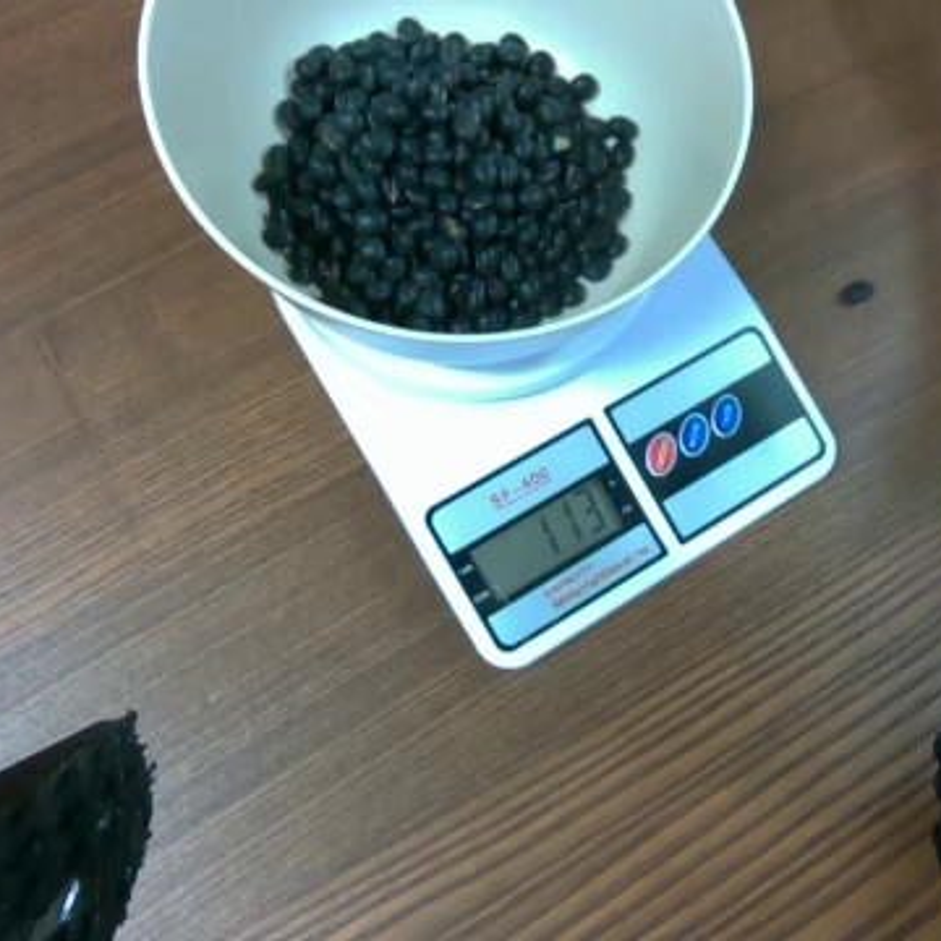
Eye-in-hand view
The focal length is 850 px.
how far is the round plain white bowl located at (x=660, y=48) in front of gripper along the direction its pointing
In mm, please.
240 mm
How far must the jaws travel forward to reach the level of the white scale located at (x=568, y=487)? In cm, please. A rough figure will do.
19 cm
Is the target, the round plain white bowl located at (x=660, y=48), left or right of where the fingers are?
right
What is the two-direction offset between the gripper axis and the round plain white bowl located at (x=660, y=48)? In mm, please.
right: 32 mm and up: 75 mm
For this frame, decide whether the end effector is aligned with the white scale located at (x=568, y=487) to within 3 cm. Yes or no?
no
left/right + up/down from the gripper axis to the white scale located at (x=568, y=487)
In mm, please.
right: 3 mm and down: 63 mm
